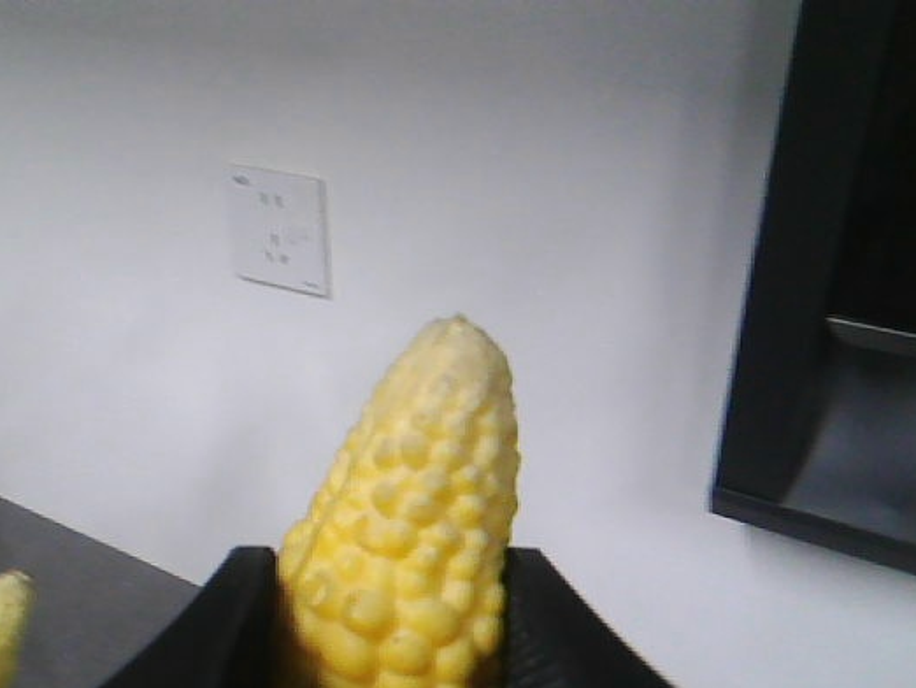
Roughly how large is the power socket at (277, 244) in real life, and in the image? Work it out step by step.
True span ≈ 8.9 cm
Edges: (274, 170), (280, 286)
Span in pixels = √((280 - 274)² + (286 - 170)²) = 116 px
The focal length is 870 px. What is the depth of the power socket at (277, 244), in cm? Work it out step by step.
Distance from the camera = focal length · true span / span in pixels = 870 · 8.9 / 116 = 66.8 cm
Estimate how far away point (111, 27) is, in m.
0.66
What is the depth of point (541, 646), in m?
0.09
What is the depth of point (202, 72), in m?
0.64
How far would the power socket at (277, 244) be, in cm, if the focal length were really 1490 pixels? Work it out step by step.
Distance from the camera = focal length · true span / span in pixels = 1490 · 8.9 / 116 = 114.3 cm
